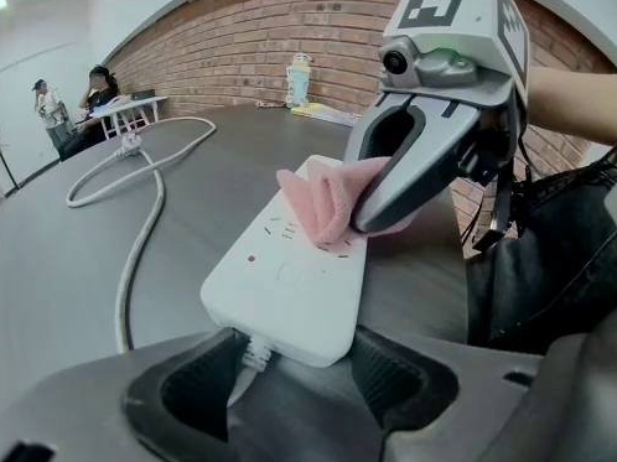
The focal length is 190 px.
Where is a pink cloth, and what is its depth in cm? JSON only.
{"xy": [322, 201], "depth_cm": 11.0}
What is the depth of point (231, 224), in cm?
17.1
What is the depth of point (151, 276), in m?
0.12
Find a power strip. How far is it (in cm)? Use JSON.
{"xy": [278, 287], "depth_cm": 9.8}
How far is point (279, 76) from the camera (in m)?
0.75
